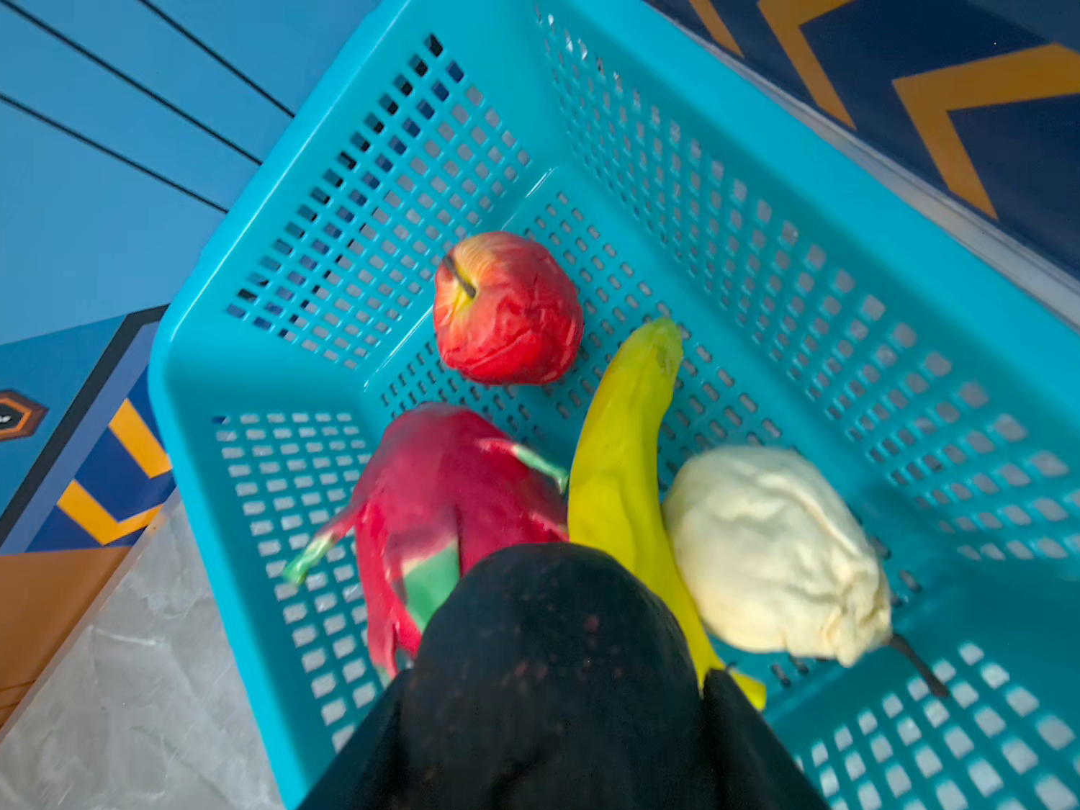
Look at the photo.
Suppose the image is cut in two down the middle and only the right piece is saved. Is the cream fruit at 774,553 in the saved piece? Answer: yes
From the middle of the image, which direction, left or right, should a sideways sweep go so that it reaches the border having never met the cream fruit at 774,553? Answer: left
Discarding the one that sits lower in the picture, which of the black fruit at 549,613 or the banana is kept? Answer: the banana
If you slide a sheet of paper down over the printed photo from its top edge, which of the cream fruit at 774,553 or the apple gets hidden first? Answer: the apple
